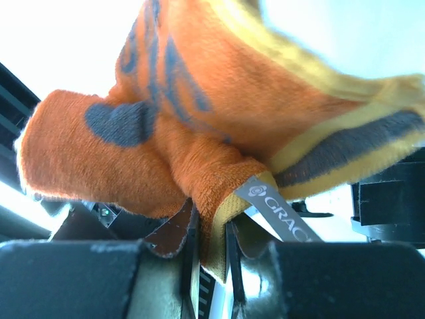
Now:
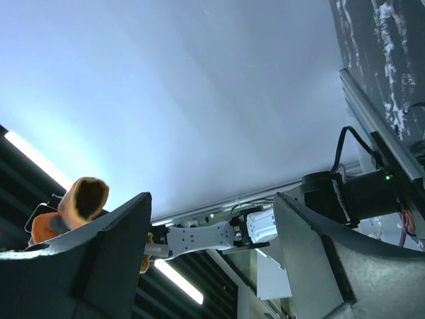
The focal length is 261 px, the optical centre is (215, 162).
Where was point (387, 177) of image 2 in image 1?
moved
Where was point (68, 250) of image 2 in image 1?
on the gripper
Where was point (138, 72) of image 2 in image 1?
out of view
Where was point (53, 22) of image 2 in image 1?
out of view
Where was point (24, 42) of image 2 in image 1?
out of view
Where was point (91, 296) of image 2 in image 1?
on the gripper
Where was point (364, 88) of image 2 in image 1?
out of view
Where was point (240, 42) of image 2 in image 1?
out of view
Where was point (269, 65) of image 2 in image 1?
out of view
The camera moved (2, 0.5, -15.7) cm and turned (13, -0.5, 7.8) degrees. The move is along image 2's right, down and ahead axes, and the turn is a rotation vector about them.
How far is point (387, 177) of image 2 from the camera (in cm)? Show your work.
Same point in image 1: it moved, so can't triangulate
Estimated depth ≈ 36.2 cm
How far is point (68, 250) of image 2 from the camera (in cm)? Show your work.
Same point in image 1: it moves with the camera, so can't triangulate
Estimated depth ≈ 6.7 cm
